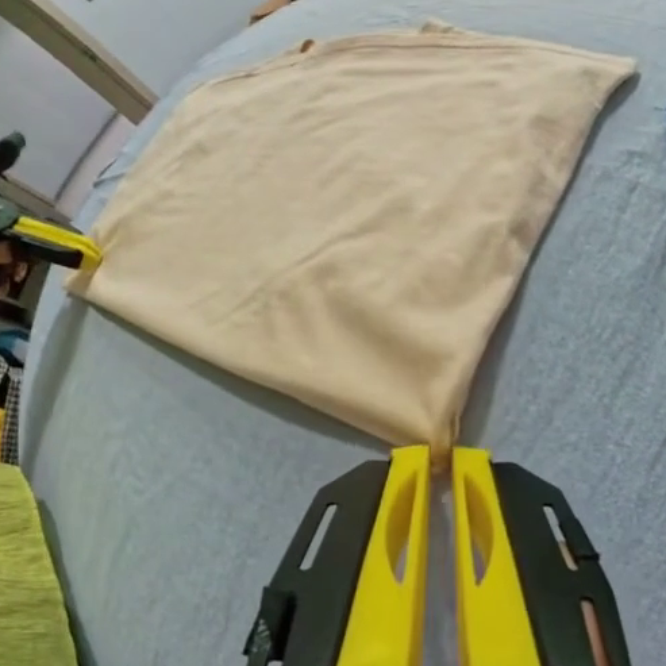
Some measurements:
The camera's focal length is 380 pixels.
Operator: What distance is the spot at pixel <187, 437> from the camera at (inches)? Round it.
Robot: 10
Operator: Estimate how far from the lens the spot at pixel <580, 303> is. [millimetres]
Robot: 172
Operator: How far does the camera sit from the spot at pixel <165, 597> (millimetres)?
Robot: 224
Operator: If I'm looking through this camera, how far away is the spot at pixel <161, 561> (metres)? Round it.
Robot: 0.24
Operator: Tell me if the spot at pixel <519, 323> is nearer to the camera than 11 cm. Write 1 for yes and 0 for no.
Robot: 0
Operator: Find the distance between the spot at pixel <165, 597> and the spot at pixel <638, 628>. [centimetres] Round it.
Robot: 31
